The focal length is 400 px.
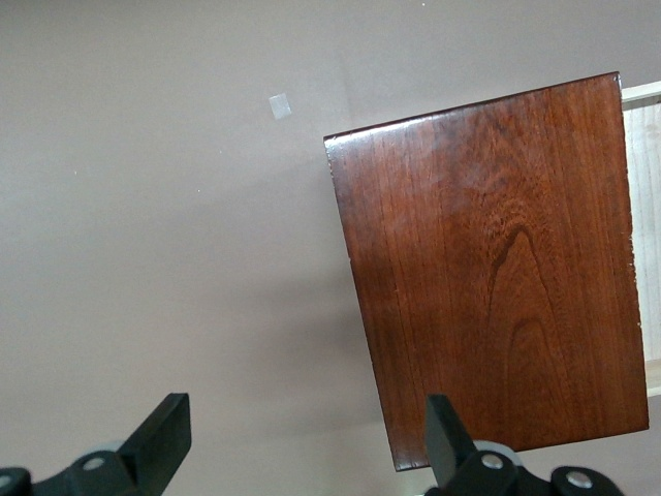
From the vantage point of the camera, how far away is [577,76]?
0.527 meters

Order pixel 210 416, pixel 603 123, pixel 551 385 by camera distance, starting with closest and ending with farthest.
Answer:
pixel 603 123 → pixel 551 385 → pixel 210 416

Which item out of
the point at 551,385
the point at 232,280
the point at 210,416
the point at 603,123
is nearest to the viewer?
the point at 603,123

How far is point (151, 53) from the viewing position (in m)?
0.540

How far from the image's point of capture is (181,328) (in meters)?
0.612

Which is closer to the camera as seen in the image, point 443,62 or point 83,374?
point 443,62

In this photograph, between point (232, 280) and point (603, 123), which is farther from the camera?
point (232, 280)

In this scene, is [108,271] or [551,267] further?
[108,271]

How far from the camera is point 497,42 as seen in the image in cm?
52.3

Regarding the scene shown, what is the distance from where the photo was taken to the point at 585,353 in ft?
1.249

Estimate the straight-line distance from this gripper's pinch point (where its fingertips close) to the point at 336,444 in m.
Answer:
0.534

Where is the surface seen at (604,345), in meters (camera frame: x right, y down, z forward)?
(0.259, 0.089, 0.379)

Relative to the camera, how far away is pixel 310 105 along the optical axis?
1.792 feet

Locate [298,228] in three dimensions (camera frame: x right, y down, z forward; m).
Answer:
(-0.050, -0.034, 0.578)

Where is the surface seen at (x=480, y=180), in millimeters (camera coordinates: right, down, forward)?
(130, -64, 354)

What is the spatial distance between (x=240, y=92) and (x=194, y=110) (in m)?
0.068

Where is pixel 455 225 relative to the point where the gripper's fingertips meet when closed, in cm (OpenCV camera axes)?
(12.1, -8.6, 19.8)

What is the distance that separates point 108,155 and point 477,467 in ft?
2.030

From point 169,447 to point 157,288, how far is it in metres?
0.514

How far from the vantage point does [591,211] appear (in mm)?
356

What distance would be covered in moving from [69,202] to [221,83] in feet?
0.933

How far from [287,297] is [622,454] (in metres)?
0.580

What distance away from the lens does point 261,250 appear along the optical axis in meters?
0.586

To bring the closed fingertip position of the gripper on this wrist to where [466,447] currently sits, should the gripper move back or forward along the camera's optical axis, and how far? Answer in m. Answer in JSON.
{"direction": "back", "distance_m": 0.051}

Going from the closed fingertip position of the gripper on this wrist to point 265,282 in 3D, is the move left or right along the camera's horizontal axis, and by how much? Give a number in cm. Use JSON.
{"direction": "left", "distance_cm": 9.0}

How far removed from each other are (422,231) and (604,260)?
16.9 cm

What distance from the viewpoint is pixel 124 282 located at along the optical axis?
60.2 cm
